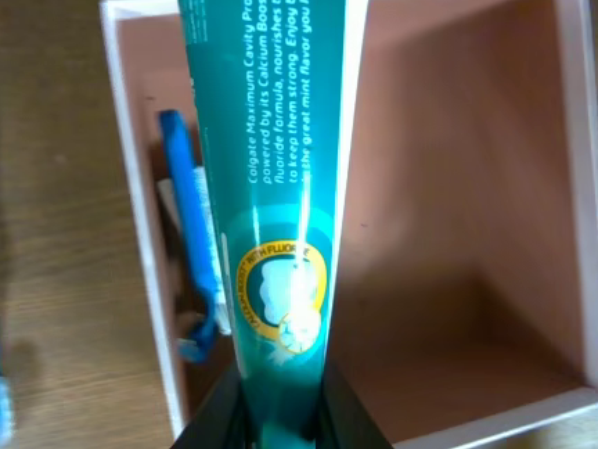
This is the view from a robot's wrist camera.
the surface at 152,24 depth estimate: 16.8 cm
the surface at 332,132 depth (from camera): 5.6 cm
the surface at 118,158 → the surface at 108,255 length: 5.3 cm
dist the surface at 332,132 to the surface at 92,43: 22.6 cm
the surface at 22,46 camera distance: 22.5 cm
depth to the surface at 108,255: 24.1 cm
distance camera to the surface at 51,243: 23.4 cm
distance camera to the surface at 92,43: 23.2 cm
